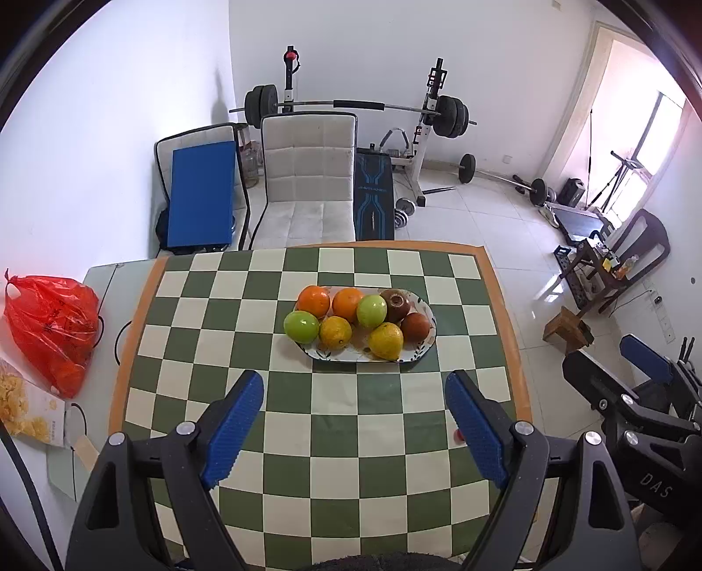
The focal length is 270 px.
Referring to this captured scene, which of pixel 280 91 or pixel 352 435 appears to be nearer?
pixel 352 435

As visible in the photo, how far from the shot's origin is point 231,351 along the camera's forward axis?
486mm

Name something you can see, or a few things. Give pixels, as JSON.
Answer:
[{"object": "red bag", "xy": [51, 327]}]

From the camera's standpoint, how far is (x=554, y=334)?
56.15 inches

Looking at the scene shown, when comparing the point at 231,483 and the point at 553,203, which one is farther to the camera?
the point at 553,203

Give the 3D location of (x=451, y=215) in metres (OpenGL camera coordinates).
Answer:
(0.772, 0.654, -1.951)

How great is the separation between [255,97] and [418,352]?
1763mm

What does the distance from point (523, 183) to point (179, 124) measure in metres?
3.073

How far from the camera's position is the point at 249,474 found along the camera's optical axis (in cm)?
36.5

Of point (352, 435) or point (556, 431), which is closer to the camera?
point (352, 435)

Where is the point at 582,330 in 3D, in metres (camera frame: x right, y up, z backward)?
(1.422, -0.197, -1.207)

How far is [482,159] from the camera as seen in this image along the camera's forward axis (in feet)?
7.269

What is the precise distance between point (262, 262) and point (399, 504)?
1.906 feet

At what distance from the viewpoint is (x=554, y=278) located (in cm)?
170.7

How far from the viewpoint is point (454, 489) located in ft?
1.213

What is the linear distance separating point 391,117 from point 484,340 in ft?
6.730

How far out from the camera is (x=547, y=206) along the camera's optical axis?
214.1cm

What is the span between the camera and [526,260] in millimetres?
1775
